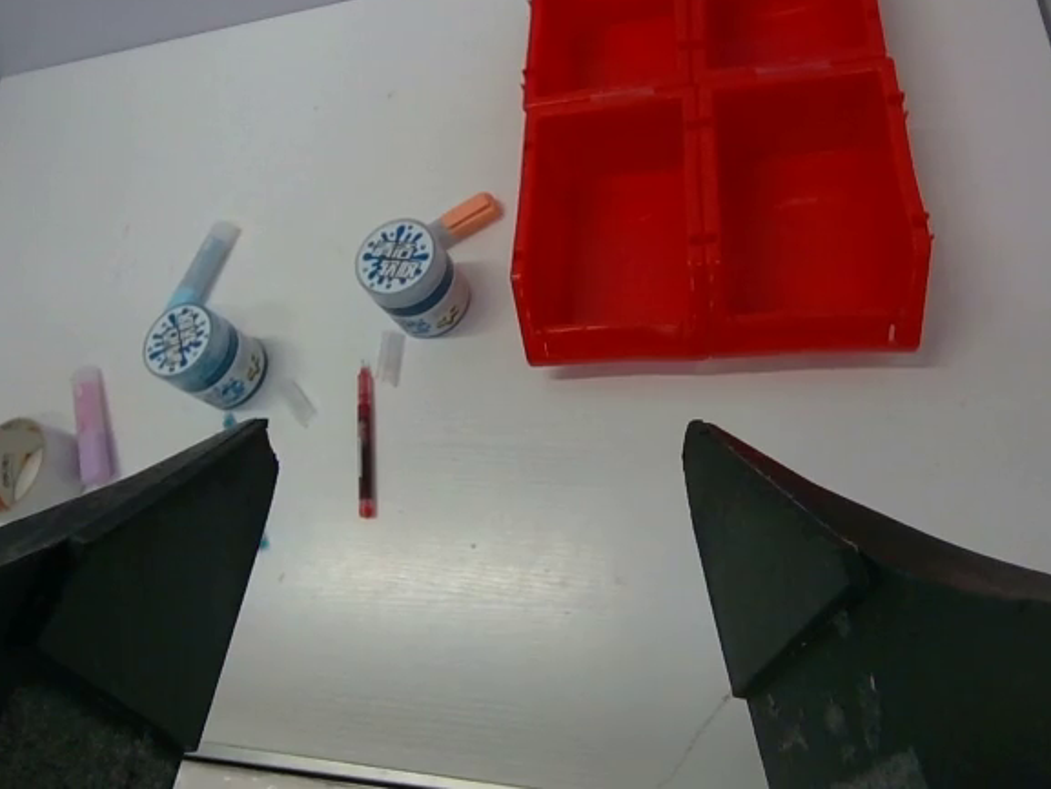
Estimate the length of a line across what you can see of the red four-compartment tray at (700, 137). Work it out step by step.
True span ≈ 23.7 cm
Edge pixels: (525, 147), (905, 131)
Apparent span = √((905 − 525)² + (147 − 131)²) = 380 px
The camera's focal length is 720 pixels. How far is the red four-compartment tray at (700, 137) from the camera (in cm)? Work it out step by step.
Depth = focal length × true span ÷ apparent span = 720 × 23.7 ÷ 380 = 44.9 cm
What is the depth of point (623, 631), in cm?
42.9
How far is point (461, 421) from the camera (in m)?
0.52
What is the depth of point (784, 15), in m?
0.57
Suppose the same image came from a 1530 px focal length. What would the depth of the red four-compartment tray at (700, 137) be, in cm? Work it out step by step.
Depth = focal length × true span ÷ apparent span = 1530 × 23.7 ÷ 380 = 95.4 cm
